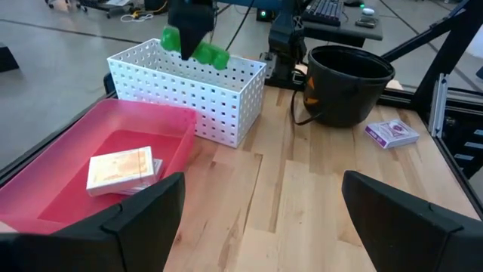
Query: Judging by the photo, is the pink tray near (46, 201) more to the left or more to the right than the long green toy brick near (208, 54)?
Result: left
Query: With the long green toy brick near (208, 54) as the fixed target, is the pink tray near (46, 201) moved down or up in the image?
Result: up
